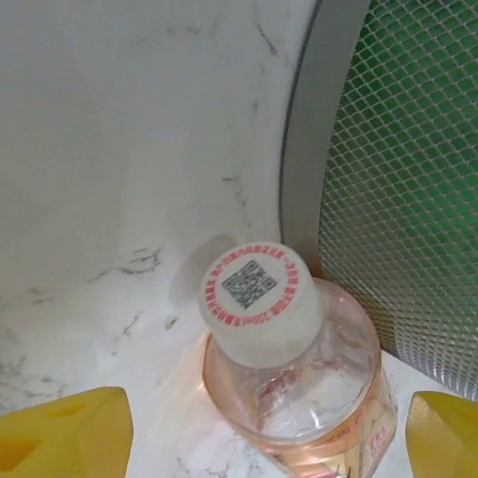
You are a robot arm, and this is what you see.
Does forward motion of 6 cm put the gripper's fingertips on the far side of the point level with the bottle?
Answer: yes
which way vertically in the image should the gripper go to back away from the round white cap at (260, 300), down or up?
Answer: down
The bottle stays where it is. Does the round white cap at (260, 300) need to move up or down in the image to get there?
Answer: down
